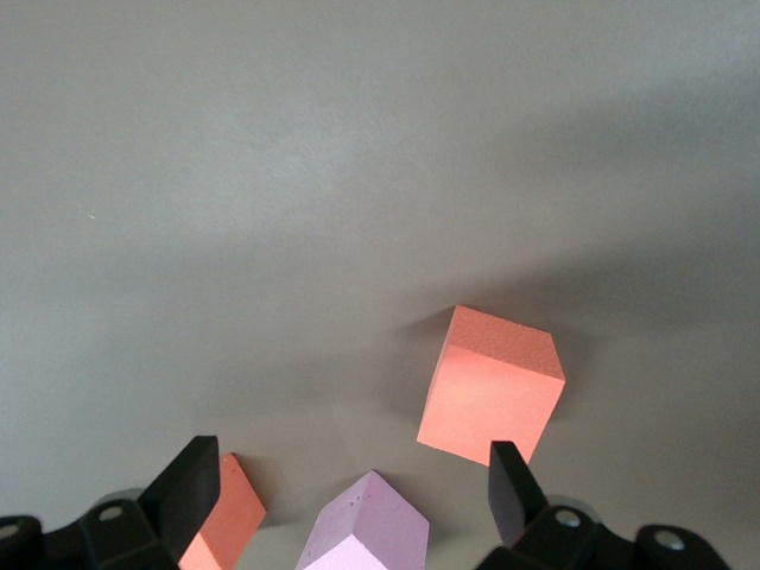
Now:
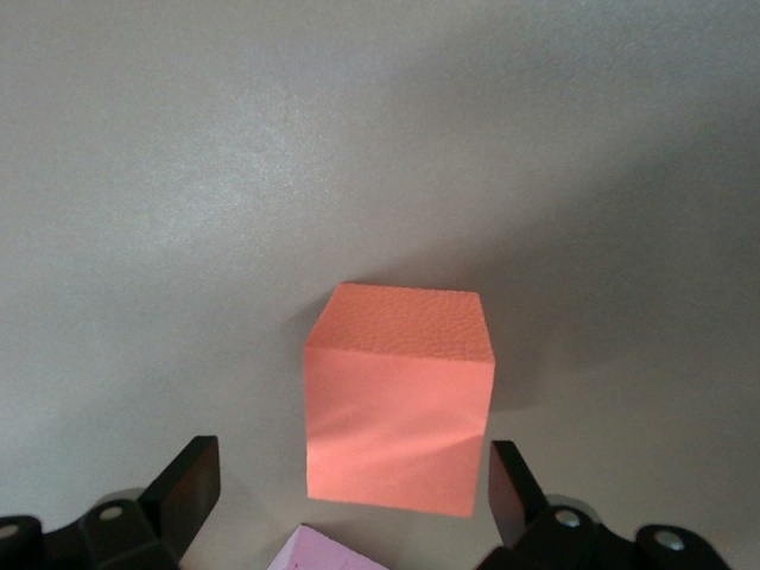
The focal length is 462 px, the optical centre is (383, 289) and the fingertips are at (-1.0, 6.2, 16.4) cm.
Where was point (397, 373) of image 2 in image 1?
[502, 374]
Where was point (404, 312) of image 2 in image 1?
[504, 336]
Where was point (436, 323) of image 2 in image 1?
[526, 348]
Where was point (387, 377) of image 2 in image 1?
[495, 375]
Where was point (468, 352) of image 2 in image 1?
[548, 370]
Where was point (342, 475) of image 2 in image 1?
[445, 431]
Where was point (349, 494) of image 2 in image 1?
[445, 445]
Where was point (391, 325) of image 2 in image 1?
[498, 343]
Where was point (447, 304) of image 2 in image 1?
[531, 337]
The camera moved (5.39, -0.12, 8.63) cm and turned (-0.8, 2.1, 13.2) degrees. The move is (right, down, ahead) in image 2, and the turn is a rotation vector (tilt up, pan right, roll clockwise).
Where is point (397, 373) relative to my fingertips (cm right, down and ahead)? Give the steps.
In image 1: (502, 374)
Lens distortion: small
With the camera's turn undone = (502, 374) rotated by (0.8, -2.1, -13.2) degrees = (499, 340)
Parallax in x = 499 − 397 = 102 px
Pixels from centre = 499 − 383 = 116 px
Depth = (focal length × move right − pixels from centre × move ahead) / parallax = (462 × 5.39 − 116 × 8.63) / 102 = (2490.18 − 1001.08) / 102 = 1489.1 / 102 = 14.6 cm
Right of the camera = (x − centre x) × depth / focal length = (397 − 383) × 14.6 / 462 = 0.4 cm
Down from the camera = (y − centre y) × depth / focal length = (373 − 289) × 14.6 / 462 = 2.7 cm
From the fingertips = (right, down, depth) − fingertips = (0.4, 2.7, 14.6) − (-1.0, 6.2, 16.4) = (1.4, -3.5, -1.8) cm
Between the fingers? no
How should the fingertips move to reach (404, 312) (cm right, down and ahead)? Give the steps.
In image 1: (504, 336)
Lens distortion: small
With the camera's turn undone = (504, 336) rotated by (0.8, -2.1, -13.2) degrees = (493, 303)
Parallax in x = 493 − 404 = 89 px
Pixels from centre = 493 − 383 = 110 px
Depth = (focal length × move right − pixels from centre × move ahead) / parallax = (462 × 5.39 − 110 × 8.63) / 89 = (2490.18 − 949.3) / 89 = 1540.88 / 89 = 17.3 cm
Right of the camera = (x − centre x) × depth / focal length = (404 − 383) × 17.3 / 462 = 0.8 cm
Down from the camera = (y − centre y) × depth / focal length = (312 − 289) × 17.3 / 462 = 0.9 cm
From the fingertips = (right, down, depth) − fingertips = (0.8, 0.9, 17.3) − (-1.0, 6.2, 16.4) = (1.8, -5.3, 0.9) cm
Between the fingers? no
